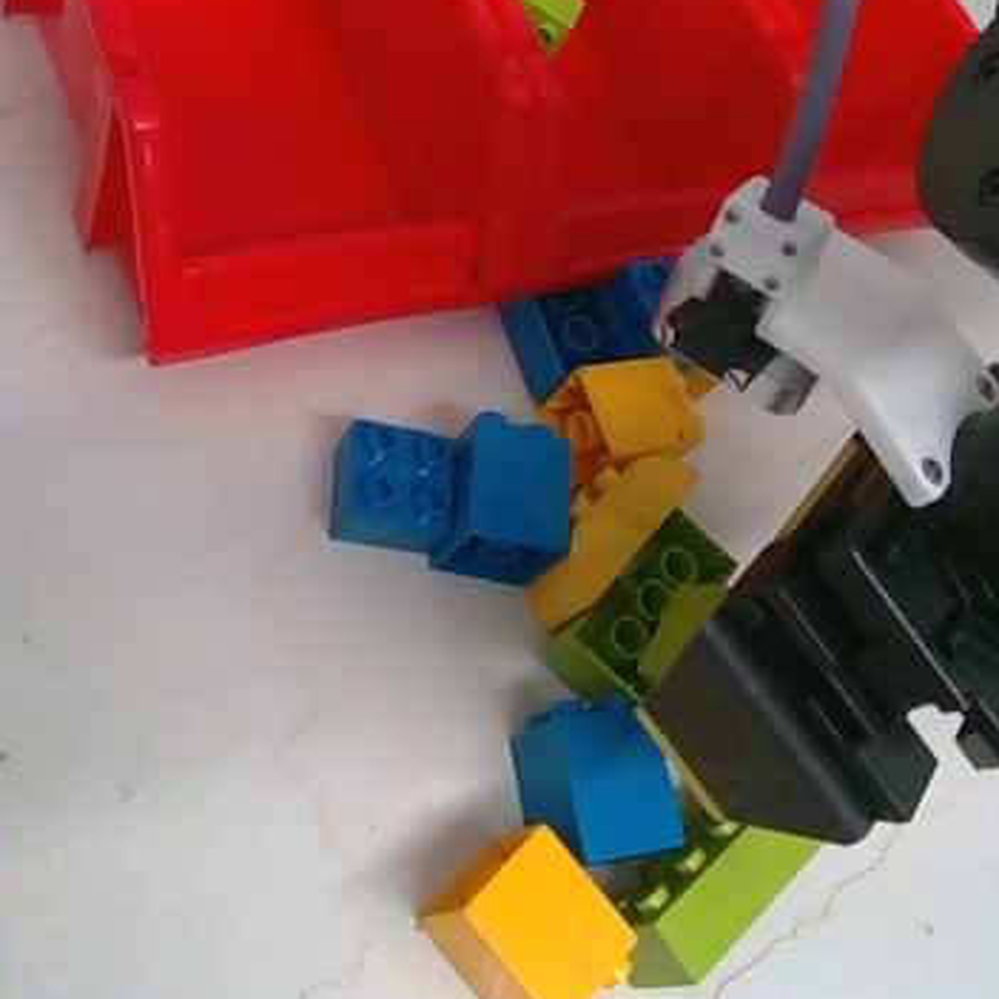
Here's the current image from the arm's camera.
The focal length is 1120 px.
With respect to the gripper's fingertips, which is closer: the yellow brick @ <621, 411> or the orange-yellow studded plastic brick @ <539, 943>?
the orange-yellow studded plastic brick
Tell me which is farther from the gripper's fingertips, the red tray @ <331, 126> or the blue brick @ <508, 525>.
the red tray
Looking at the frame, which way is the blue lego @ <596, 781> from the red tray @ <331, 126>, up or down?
down
